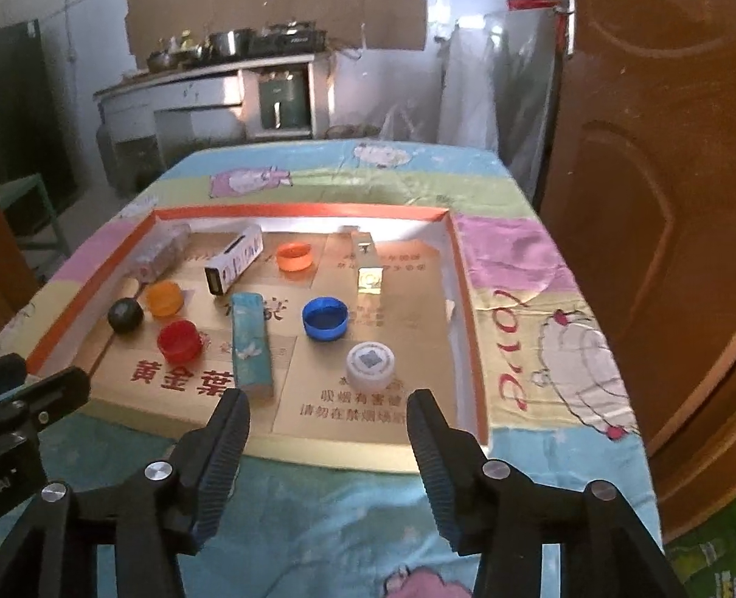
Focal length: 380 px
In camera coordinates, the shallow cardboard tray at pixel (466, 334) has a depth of 22.9 cm.
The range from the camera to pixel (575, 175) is 81.2 cm.
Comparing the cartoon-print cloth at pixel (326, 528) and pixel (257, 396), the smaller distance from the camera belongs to the cartoon-print cloth at pixel (326, 528).
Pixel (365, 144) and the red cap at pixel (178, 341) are 46.2 cm apart.
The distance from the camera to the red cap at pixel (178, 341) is 22.8 cm.
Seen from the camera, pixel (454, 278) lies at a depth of 27.9 cm.
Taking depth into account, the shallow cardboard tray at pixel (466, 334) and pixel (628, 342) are 52.3 cm apart.
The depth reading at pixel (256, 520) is 15.5 cm.
